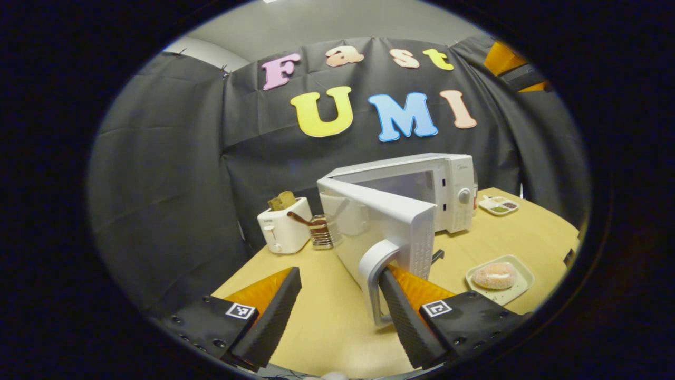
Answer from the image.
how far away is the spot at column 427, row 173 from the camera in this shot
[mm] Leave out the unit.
434
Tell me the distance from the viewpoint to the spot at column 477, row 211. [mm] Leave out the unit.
507
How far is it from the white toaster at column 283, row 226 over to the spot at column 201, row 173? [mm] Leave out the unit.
616
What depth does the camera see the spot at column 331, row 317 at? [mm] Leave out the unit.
245
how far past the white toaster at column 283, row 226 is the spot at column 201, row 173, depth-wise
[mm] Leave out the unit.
164
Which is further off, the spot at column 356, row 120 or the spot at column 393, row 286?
spot at column 356, row 120
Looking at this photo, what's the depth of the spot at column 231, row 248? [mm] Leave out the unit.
767
